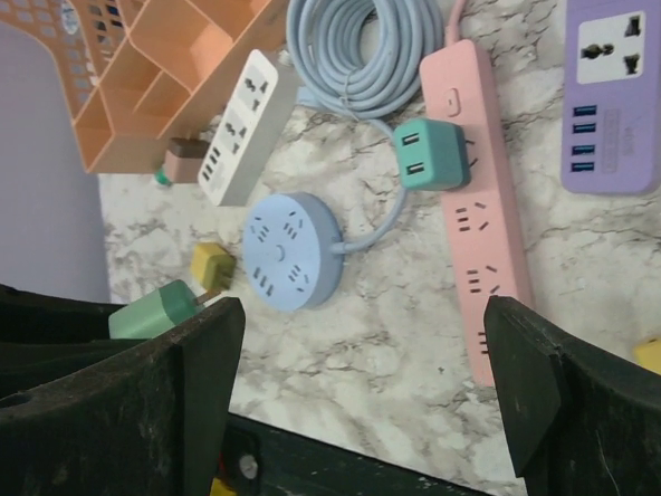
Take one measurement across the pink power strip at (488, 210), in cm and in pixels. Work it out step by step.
Real size: about 4.8 cm
Edges: (444, 218), (516, 206)
Size in pixels = sqrt((516 - 444)^2 + (218 - 206)^2) = 73 px
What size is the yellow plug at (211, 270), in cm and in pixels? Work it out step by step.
Real size: about 4.9 cm
Edges: (206, 289), (218, 245)
Size in pixels = sqrt((218 - 206)^2 + (289 - 245)^2) = 46 px
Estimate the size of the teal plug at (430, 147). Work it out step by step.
Real size: about 4.3 cm
Edges: (426, 118), (437, 190)
Size in pixels = sqrt((437 - 426)^2 + (190 - 118)^2) = 73 px
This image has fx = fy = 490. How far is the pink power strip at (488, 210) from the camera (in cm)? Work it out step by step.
Depth = focal length * real size / size in pixels = 490 * 4.8 / 73 = 32.2 cm
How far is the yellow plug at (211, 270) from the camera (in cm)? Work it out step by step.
Depth = focal length * real size / size in pixels = 490 * 4.9 / 46 = 52.2 cm
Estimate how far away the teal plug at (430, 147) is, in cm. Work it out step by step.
Depth = focal length * real size / size in pixels = 490 * 4.3 / 73 = 28.9 cm
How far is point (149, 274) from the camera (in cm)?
65.5
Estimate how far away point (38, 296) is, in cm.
26.4
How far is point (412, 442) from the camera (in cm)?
40.5
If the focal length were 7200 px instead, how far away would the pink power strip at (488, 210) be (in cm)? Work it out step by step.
Depth = focal length * real size / size in pixels = 7200 * 4.8 / 73 = 473.4 cm
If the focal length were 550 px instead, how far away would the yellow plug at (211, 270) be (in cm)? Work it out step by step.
Depth = focal length * real size / size in pixels = 550 * 4.9 / 46 = 58.6 cm
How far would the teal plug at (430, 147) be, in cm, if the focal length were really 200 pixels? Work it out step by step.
Depth = focal length * real size / size in pixels = 200 * 4.3 / 73 = 11.8 cm
